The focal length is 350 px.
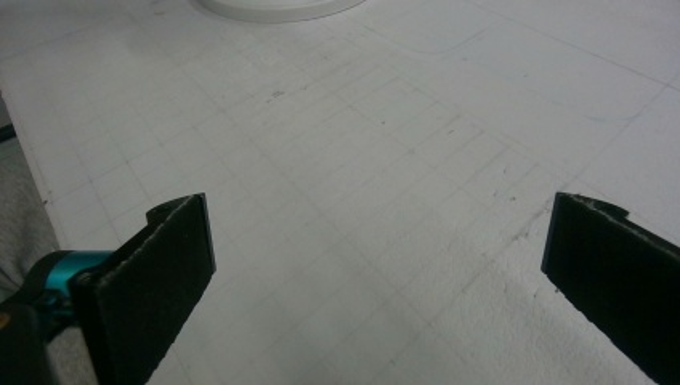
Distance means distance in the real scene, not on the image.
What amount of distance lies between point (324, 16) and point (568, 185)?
0.247m

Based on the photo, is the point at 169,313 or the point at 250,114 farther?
the point at 250,114

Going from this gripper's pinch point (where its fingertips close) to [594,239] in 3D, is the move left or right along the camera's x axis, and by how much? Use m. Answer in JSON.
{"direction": "right", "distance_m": 0.048}

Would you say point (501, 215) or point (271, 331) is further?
point (501, 215)

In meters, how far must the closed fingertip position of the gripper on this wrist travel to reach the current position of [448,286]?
0.079

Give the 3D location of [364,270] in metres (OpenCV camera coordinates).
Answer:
(0.013, 0.038, 0.174)

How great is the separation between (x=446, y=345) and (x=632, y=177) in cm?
15.2

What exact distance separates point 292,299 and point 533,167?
0.158 meters

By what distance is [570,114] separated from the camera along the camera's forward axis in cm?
23.0

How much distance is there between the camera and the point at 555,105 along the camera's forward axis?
0.236 meters

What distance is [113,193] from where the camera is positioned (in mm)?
211

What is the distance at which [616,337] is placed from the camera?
0.073 meters

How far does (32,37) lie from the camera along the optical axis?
323mm

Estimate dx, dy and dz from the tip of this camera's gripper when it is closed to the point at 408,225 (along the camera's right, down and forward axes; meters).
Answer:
(0.028, 0.009, 0.075)

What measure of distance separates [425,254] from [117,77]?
277 millimetres

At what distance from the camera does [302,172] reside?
0.699 feet

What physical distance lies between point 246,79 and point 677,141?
29.1 centimetres

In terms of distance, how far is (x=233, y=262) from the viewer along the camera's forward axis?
18.0 cm

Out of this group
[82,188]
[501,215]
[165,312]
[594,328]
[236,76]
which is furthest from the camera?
[236,76]

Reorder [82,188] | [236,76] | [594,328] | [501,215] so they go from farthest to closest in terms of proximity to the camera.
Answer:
1. [236,76]
2. [82,188]
3. [501,215]
4. [594,328]

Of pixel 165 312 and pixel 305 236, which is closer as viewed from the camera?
pixel 165 312

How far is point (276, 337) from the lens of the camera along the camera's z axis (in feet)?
0.513

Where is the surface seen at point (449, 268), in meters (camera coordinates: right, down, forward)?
(0.055, 0.037, 0.172)

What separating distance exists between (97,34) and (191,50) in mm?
106

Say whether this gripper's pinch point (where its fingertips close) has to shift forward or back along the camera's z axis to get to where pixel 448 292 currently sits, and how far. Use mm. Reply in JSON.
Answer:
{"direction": "forward", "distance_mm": 53}

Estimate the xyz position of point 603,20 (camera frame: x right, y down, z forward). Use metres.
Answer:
(0.225, -0.147, 0.293)

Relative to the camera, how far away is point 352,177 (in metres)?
0.209
